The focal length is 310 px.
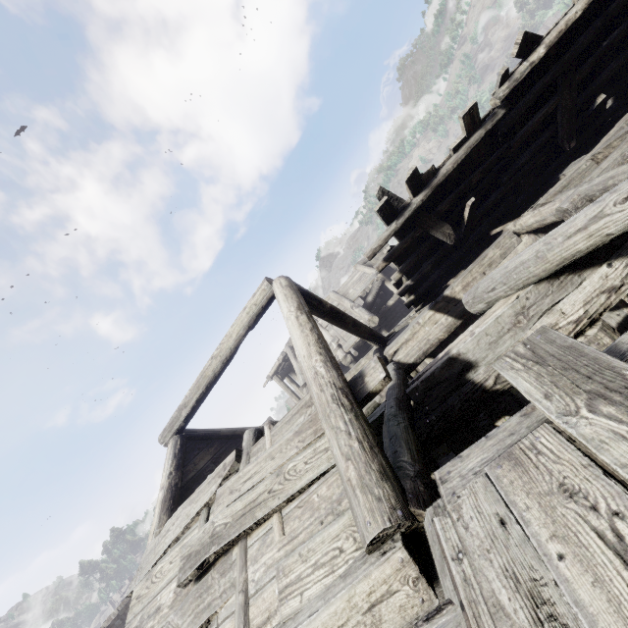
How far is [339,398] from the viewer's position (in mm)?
3289

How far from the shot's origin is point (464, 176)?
7363 mm

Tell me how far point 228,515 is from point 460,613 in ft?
9.62

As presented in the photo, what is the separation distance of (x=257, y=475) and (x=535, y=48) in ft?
29.5

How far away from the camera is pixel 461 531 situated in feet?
6.14

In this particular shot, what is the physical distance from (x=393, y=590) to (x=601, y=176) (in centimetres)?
631

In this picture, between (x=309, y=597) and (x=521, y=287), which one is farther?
(x=521, y=287)

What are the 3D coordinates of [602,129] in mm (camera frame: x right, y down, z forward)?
(8125, -5200, 8828)

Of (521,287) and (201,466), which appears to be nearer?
(521,287)

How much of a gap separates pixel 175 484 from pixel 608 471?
7.19 meters

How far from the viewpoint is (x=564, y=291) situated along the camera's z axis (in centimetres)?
393

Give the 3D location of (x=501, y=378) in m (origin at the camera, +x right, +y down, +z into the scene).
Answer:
(2.45, 0.84, 4.09)

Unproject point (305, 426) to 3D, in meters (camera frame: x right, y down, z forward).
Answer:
(-0.11, 1.42, 3.97)

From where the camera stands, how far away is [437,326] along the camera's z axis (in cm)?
809

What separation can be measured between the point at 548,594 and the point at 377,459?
1366 millimetres

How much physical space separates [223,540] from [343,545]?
5.73ft

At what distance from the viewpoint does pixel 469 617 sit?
5.03 feet

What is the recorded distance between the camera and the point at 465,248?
354 inches

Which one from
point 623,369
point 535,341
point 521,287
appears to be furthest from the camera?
point 521,287

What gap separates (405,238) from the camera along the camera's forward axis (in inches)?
298

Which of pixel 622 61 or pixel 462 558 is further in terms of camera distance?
pixel 622 61

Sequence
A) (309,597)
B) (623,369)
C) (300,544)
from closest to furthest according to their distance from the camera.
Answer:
(623,369)
(309,597)
(300,544)

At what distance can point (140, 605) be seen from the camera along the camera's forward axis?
175 inches
